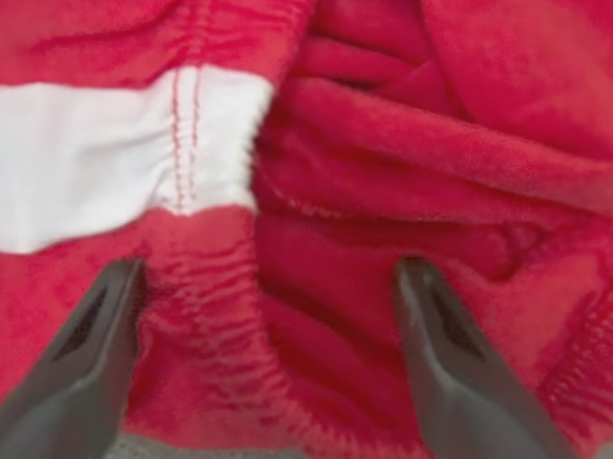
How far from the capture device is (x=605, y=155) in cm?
9.7

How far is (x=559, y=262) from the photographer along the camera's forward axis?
0.10 metres

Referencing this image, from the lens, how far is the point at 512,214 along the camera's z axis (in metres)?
0.10

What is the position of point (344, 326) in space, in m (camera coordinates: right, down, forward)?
(0.006, 0.016, 0.103)

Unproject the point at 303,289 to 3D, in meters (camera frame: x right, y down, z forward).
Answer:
(-0.001, 0.010, 0.103)

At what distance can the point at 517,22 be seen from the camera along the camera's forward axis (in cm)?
9.5

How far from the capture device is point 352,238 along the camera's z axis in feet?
0.34

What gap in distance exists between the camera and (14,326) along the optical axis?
0.331 ft

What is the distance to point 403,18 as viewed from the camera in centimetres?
10.2

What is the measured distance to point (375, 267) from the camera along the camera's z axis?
0.341 ft

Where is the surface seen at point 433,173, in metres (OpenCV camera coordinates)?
(0.020, -0.009, 0.101)

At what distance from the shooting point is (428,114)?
0.10 m
